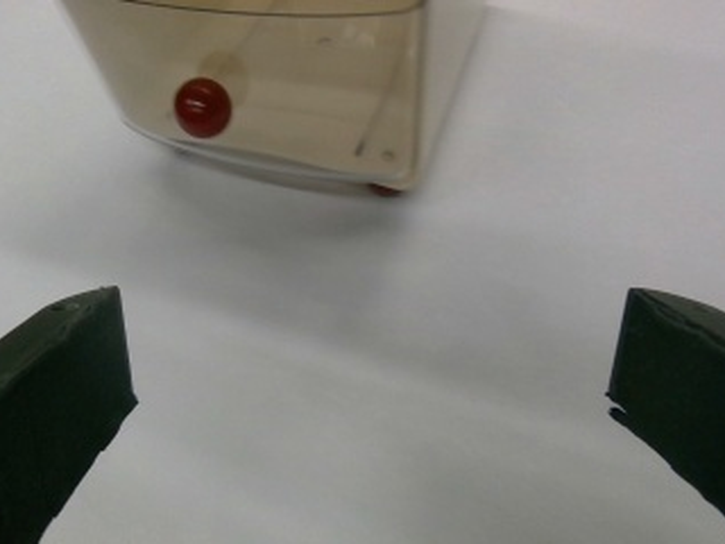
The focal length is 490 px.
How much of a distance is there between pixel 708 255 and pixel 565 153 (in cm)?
6.1

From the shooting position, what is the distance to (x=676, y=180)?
189 mm

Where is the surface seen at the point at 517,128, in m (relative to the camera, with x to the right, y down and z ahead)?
(0.064, -0.060, 0.209)

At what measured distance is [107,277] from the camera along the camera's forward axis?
181 mm

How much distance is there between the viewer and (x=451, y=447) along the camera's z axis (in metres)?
0.142

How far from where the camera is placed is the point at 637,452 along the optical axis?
13.9 centimetres

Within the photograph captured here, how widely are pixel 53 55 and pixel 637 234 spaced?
1.010ft

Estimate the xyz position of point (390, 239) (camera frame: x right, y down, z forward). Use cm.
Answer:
(1.0, -1.2, 18.2)

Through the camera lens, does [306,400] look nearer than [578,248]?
Yes

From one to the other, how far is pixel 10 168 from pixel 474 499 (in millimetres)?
239

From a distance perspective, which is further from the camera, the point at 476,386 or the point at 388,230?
the point at 388,230

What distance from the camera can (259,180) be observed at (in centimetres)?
20.3

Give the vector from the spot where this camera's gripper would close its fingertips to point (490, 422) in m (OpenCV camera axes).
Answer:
(0.036, 0.037, 0.032)

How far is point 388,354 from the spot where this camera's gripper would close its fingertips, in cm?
5.0

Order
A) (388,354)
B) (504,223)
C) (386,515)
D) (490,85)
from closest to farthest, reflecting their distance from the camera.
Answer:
(386,515) < (388,354) < (504,223) < (490,85)

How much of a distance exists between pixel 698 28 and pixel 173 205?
0.250 meters

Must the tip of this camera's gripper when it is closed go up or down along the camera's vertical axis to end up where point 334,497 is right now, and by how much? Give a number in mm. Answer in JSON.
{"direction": "down", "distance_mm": 56}

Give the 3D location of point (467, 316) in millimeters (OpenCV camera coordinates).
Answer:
(34, 14, 164)

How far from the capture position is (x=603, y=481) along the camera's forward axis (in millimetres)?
135

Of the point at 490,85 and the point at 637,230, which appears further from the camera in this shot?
the point at 490,85

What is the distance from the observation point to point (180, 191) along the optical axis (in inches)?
7.97

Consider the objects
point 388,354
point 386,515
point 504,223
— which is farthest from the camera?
point 504,223

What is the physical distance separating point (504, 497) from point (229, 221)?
0.440ft

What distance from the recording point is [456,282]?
0.561 feet

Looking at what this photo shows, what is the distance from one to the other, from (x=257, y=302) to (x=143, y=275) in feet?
0.156

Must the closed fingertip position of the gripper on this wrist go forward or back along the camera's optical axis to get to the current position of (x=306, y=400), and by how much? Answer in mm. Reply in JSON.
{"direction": "forward", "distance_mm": 39}

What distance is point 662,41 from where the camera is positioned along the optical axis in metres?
0.233
